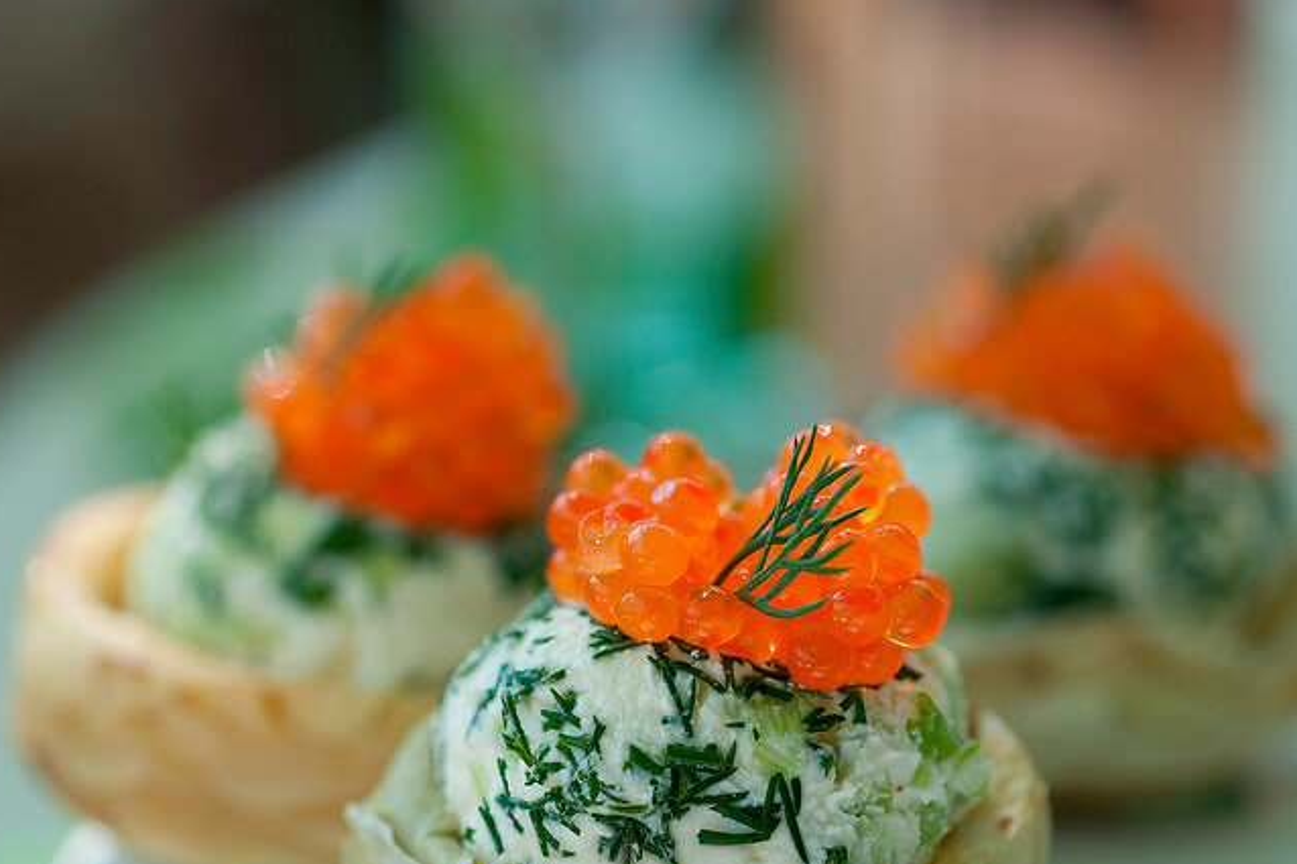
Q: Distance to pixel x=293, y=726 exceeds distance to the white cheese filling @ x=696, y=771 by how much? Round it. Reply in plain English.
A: I'd say 5 cm.
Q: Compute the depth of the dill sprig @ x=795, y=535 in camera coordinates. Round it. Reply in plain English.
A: Estimated at 28 cm.
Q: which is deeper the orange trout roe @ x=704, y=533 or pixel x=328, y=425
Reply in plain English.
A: Pixel x=328, y=425 is further away.
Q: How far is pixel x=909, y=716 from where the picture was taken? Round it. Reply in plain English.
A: I'd estimate 29 cm.
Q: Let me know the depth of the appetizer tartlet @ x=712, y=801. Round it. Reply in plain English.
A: Depth: 28 cm.
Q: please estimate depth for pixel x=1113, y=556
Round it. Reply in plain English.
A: Estimated at 35 cm.
